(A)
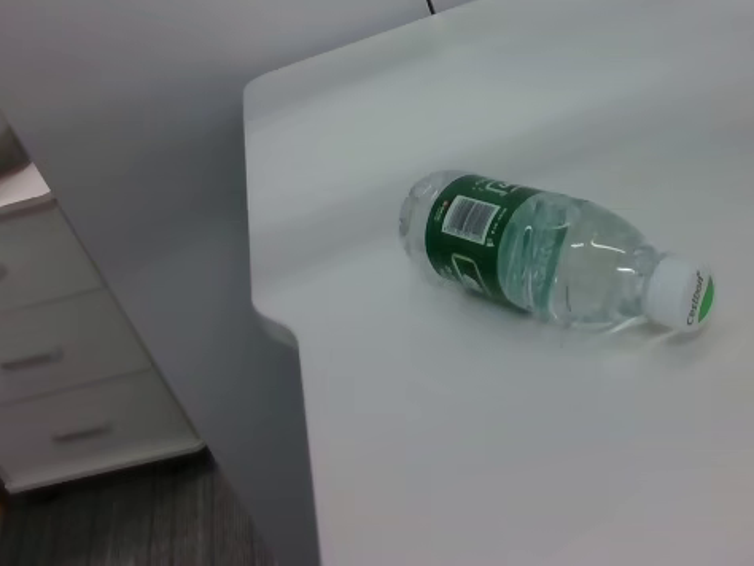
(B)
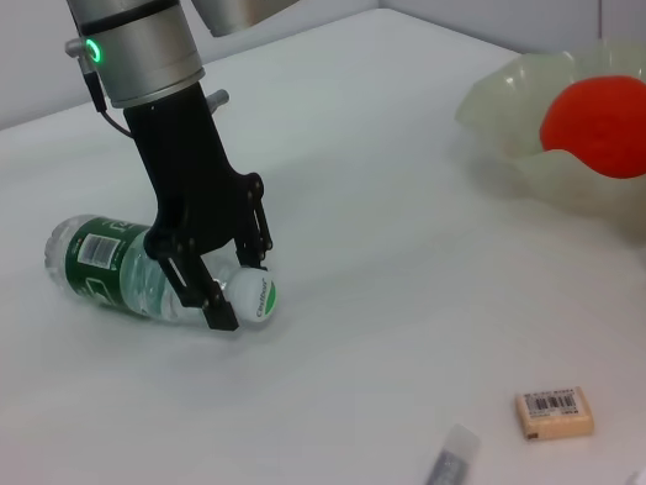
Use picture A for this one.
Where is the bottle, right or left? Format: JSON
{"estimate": "right"}
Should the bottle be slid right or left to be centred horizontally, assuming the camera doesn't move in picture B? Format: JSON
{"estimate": "right"}
